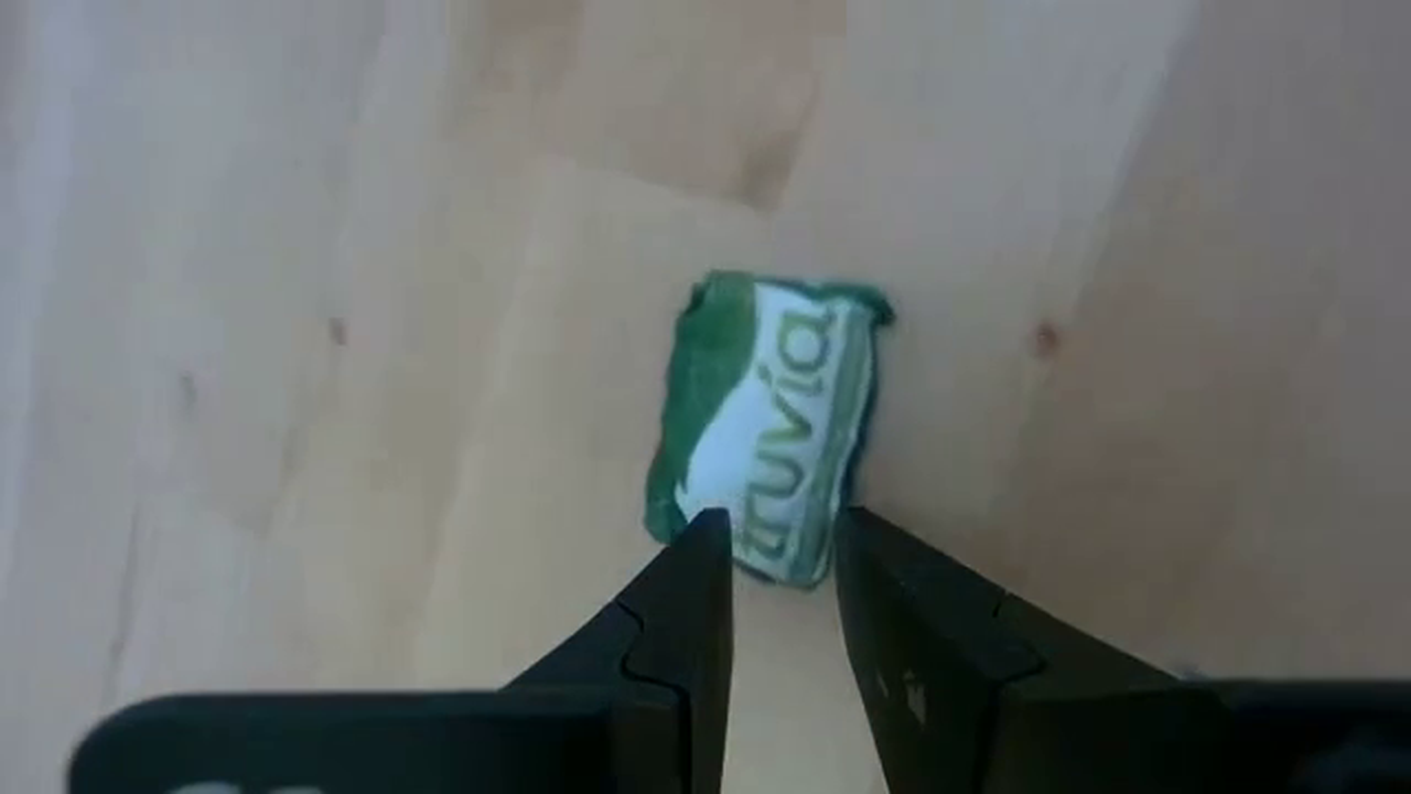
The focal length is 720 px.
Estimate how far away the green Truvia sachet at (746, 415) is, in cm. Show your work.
Physical size ≈ 3.2 cm
Endpoints: (666, 397), (861, 443)
Apparent size = √((861 − 666)² + (443 − 397)²) = 200 px
Distance from the camera = focal length × physical size / apparent size = 720 × 3.2 / 200 = 11.5 cm
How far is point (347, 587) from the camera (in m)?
0.15
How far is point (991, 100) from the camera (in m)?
0.10
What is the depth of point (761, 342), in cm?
10.6
